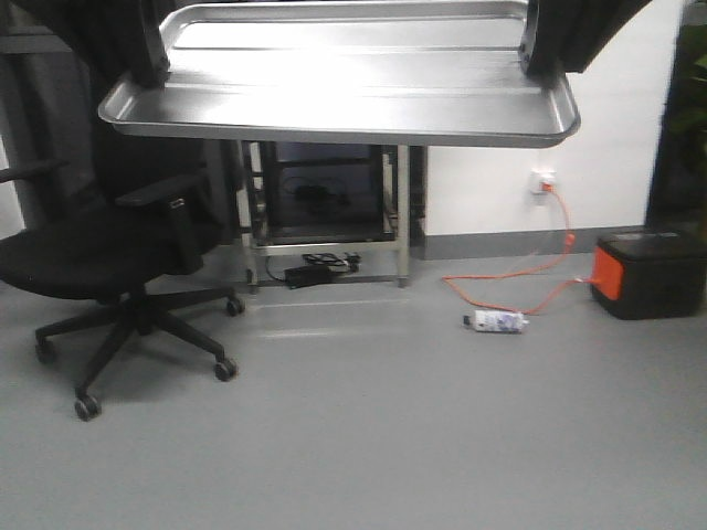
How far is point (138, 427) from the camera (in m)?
1.409
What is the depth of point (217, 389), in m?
1.553
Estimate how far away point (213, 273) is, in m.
2.247
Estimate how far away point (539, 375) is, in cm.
154.8
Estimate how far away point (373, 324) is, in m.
1.846
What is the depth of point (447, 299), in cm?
194.5
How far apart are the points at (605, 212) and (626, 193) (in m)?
0.108
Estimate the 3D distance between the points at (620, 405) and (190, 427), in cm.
111.6
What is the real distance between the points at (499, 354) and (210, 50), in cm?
147.3
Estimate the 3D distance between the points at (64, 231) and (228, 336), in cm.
58.4
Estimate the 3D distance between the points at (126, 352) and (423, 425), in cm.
98.1
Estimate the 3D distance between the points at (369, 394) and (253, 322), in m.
0.554
